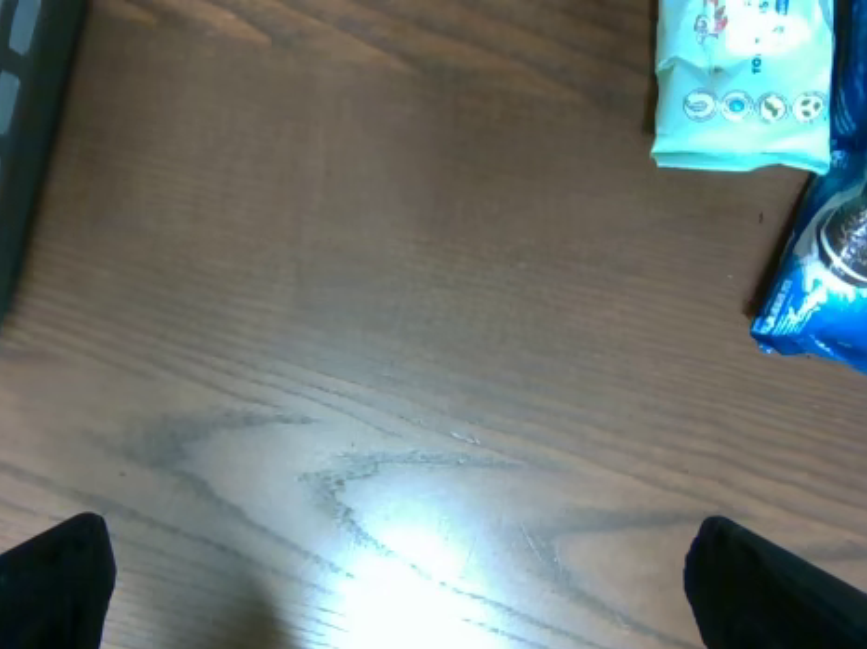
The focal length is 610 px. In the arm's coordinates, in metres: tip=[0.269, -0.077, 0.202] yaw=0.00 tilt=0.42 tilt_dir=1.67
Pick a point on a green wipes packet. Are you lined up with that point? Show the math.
Green wipes packet: pixel (745, 52)
Spot straight below the gripper: (410, 386)
Error right in the picture ≈ 0.143 m
Error up in the picture ≈ 0.151 m
Picture right, in the arm's axes = (cos(yaw), sin(yaw)) = (cos(0.00), sin(0.00)) = (1.000, 0.000)
Picture up, in the arm's axes = (-sin(yaw), cos(yaw)) = (0.000, 1.000)
Move = error right × picture right + error up × picture up = 0.143 × (1.000, 0.000) + 0.151 × (0.000, 1.000) = (0.143, 0.151) m
Target = tip + move = (0.269, -0.077) + (0.143, 0.151) = (0.412, 0.074) m
Distance to move = √(0.143² + 0.151²) = 0.208 m
Lined up (within 0.02 m)? 0.208 ≥ 0.02, so no
